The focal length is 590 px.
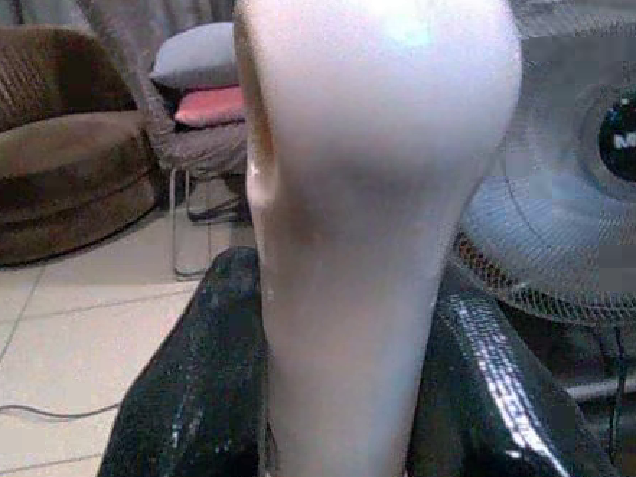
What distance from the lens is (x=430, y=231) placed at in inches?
2.39

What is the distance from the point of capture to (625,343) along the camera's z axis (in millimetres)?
817

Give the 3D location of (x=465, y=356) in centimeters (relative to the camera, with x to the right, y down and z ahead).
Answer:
(1.7, 1.3, 6.9)

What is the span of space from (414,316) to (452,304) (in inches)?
0.43

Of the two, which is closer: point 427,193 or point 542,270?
point 427,193

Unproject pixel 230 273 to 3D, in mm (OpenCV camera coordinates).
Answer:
(-11, 4, 75)

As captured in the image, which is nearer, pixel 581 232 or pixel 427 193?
pixel 427 193

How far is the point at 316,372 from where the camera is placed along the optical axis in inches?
2.66

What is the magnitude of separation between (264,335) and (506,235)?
0.691 m

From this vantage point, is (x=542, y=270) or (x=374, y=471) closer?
(x=374, y=471)

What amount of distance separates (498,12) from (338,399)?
0.152 ft

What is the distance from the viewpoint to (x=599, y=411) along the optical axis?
0.742 m

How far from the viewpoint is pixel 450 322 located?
0.073 m

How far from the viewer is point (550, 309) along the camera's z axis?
757mm

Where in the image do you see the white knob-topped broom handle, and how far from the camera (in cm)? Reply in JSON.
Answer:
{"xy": [369, 206], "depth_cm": 5.8}

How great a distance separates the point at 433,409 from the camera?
0.072 metres

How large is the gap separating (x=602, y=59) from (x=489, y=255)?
260mm

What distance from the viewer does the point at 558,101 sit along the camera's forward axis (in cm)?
69.3
